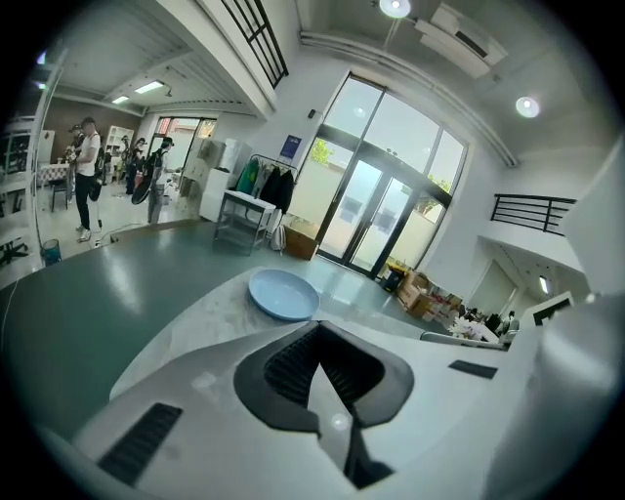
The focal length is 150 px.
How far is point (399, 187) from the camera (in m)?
2.743
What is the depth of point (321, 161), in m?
2.738
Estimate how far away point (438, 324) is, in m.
2.310
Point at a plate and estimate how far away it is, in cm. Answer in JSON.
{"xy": [283, 293], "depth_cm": 49.7}
